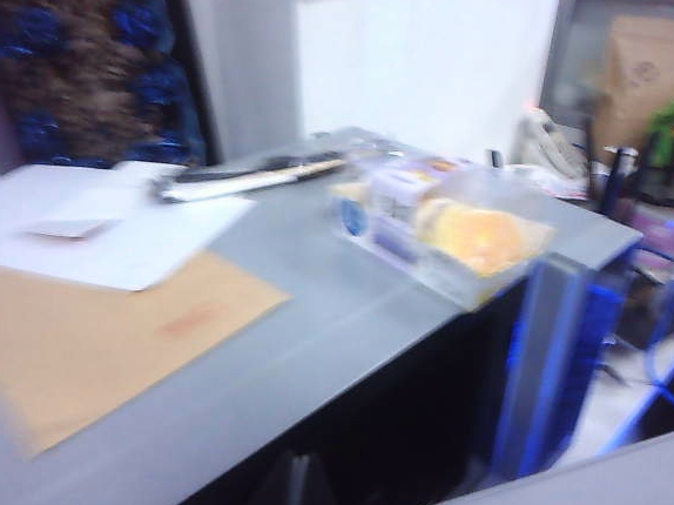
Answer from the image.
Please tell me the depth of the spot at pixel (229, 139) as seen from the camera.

Roughly 82.9 cm.

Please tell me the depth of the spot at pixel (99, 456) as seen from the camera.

Roughly 23.4 cm.

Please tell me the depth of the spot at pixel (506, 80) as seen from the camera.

Roughly 95.8 cm.

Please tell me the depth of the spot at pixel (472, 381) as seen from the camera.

Roughly 40.2 cm.

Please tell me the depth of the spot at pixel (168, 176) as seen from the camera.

Roughly 45.0 cm.

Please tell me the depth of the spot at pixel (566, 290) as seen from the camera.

Roughly 36.5 cm.

